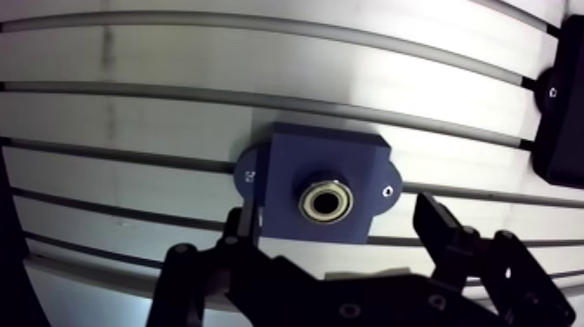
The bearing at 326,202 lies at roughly 211 mm from the camera.
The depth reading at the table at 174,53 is 199 mm.
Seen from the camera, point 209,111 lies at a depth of 216 mm.
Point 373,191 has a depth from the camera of 212 mm.
